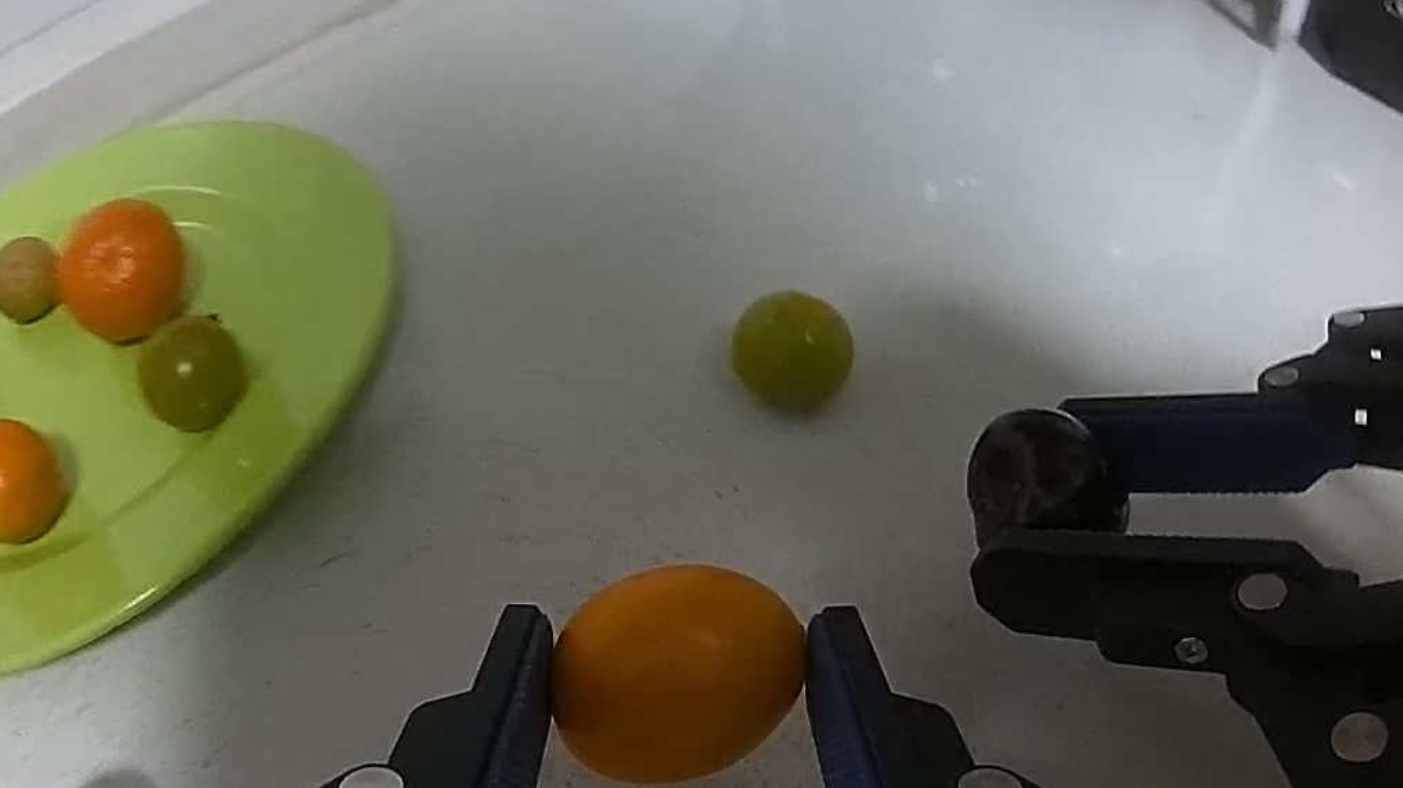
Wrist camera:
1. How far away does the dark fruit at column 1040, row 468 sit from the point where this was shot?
13.6 centimeters.
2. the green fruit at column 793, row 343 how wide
2.9 centimeters.
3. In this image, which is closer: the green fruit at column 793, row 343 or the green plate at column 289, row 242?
The green fruit.
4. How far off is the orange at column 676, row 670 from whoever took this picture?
11.1 centimeters.
